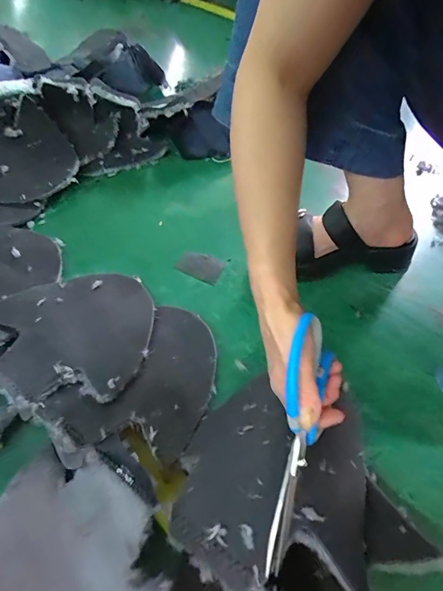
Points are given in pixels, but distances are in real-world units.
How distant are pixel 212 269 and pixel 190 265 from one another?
0.114 ft

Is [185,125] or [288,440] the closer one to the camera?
[288,440]

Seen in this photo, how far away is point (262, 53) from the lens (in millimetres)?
308

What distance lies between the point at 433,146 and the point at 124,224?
58.6cm

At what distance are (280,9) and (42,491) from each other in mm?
487

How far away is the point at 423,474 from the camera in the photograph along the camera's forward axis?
0.390m

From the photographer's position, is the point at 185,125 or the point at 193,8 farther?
the point at 193,8

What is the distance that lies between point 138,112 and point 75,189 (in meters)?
0.186

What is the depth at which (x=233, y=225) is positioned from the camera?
603 millimetres

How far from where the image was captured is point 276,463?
32.1 centimetres

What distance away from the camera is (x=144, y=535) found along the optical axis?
0.313 metres

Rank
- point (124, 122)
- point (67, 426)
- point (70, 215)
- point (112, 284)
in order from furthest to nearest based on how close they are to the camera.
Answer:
point (124, 122) → point (70, 215) → point (112, 284) → point (67, 426)

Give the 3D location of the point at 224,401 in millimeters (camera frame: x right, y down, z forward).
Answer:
(4, 125, 430)

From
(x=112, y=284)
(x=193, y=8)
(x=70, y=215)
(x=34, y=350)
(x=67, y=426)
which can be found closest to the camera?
(x=67, y=426)

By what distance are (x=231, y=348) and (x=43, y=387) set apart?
227mm

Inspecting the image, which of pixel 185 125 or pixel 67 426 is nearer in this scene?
pixel 67 426

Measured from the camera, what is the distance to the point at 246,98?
0.324 m

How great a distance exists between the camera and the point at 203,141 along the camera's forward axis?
690mm

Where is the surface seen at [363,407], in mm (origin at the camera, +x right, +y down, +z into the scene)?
(167, 132, 429)

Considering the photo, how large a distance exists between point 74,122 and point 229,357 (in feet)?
1.795

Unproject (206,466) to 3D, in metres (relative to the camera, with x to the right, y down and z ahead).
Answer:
(-0.014, 0.157, 0.334)

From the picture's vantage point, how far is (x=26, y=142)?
0.678 metres

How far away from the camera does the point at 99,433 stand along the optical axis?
374 millimetres
